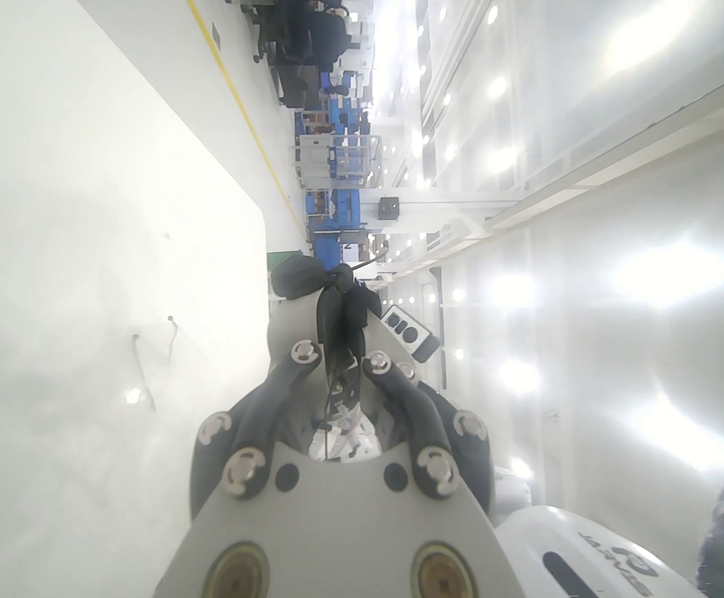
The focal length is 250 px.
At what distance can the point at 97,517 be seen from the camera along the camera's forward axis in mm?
223

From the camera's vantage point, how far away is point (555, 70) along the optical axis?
4.313 m

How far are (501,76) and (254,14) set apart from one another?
507.0cm

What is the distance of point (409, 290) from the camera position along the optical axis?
788.3 cm

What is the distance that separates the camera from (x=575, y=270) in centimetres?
458.7

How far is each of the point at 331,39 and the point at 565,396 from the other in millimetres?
6998

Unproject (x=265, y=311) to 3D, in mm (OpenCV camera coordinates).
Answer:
(-254, 45, 775)

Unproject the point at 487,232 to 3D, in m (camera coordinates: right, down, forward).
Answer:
(3.267, -1.517, 5.927)

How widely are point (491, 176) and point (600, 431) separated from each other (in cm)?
532.9

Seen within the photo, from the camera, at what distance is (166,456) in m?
0.315

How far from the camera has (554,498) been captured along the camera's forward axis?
5.266m

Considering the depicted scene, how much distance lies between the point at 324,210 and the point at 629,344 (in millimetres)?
6354

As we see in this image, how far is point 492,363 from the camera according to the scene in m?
6.213

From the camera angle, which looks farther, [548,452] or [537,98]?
[548,452]

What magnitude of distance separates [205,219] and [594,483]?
287.33 inches

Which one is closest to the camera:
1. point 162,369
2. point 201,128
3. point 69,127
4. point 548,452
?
point 69,127

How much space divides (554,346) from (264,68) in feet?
22.040

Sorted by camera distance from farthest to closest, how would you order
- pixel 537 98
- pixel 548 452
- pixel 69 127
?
pixel 548 452 > pixel 537 98 > pixel 69 127

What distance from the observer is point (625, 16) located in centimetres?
351.7

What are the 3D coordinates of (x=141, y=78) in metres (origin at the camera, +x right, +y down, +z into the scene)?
(-0.243, -0.257, 0.298)

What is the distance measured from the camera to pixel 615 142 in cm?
376.6

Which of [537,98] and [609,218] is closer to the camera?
[609,218]

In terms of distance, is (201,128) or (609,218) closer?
(201,128)
